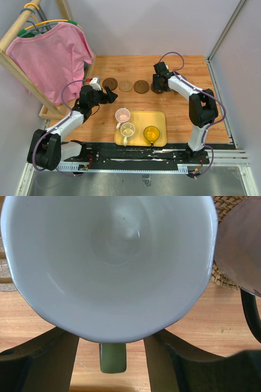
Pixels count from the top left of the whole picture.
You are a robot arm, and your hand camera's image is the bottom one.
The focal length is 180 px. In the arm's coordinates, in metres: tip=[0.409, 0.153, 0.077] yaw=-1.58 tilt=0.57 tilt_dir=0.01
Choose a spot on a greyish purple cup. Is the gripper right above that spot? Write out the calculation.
Greyish purple cup: at (245, 245)
Going straight down, the gripper lands at: (111, 319)
Offset right in the image: about 0.095 m
Offset up in the image: about 0.059 m
Image right, in the arm's axes = (cos(yaw), sin(yaw)) = (cos(-1.58), sin(-1.58)) = (-0.009, -1.000)
Image up, in the arm's axes = (-sin(yaw), cos(yaw)) = (1.000, -0.009)
Move = offset right * image right + offset up * image up = 0.095 * (-0.009, -1.000) + 0.059 * (1.000, -0.009) = (0.058, -0.096) m
Goal = tip + move = (0.409, 0.153) + (0.058, -0.096) = (0.467, 0.057) m
Distance to move = sqrt(0.058^2 + (-0.096)^2) = 0.112 m
Lined up (within 0.02 m)? 0.112 >= 0.02, so no
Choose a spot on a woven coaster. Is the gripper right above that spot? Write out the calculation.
Woven coaster: at (233, 198)
Going straight down, the gripper lands at: (111, 319)
Offset right in the image: about 0.111 m
Offset up in the image: about 0.100 m
Image right, in the arm's axes = (cos(yaw), sin(yaw)) = (cos(-1.58), sin(-1.58)) = (-0.009, -1.000)
Image up, in the arm's axes = (-sin(yaw), cos(yaw)) = (1.000, -0.009)
Move = offset right * image right + offset up * image up = 0.111 * (-0.009, -1.000) + 0.100 * (1.000, -0.009) = (0.099, -0.112) m
Goal = tip + move = (0.409, 0.153) + (0.099, -0.112) = (0.508, 0.041) m
Distance to move = sqrt(0.099^2 + (-0.112)^2) = 0.149 m
Lined up (within 0.02 m)? 0.149 >= 0.02, so no
